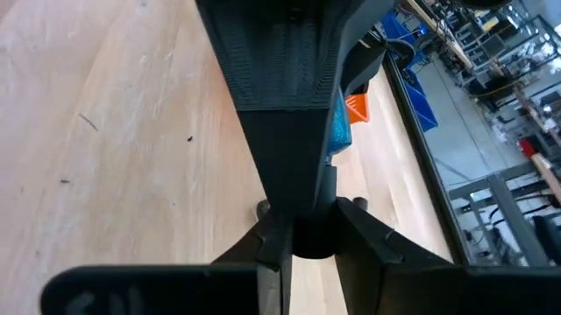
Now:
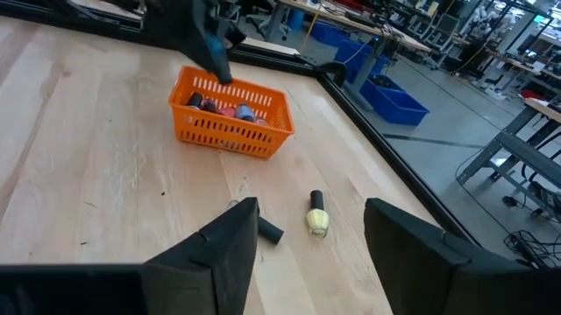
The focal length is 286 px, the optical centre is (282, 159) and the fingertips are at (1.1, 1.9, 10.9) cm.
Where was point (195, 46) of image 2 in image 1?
out of view
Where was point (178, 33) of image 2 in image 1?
out of view
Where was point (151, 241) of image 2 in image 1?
[160, 207]
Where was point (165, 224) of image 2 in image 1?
[183, 186]
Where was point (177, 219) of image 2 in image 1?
[200, 183]
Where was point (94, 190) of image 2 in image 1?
[99, 101]
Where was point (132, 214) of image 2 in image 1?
[144, 158]
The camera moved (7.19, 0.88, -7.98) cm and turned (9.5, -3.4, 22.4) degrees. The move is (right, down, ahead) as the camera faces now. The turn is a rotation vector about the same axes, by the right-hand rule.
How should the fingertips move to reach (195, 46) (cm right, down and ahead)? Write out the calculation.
Same point in image 1: out of view, so can't triangulate
Depth by eye ≈ 30.1 cm
Right of the camera ≈ -9.3 cm
Down from the camera ≈ -12.0 cm
Offset = (right, down, depth) − fingertips = (-9.3, -12.0, 30.1) − (1.1, 1.9, 10.9) = (-10.4, -13.9, 19.2) cm
Is that point where the fingertips would close? no
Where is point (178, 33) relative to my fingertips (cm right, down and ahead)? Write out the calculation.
Same point in image 1: out of view, so can't triangulate
Depth by eye ≈ 29.7 cm
Right of the camera ≈ -11.0 cm
Down from the camera ≈ -13.2 cm
Offset = (right, down, depth) − fingertips = (-11.0, -13.2, 29.7) − (1.1, 1.9, 10.9) = (-12.1, -15.1, 18.8) cm
Is that point where the fingertips would close? no
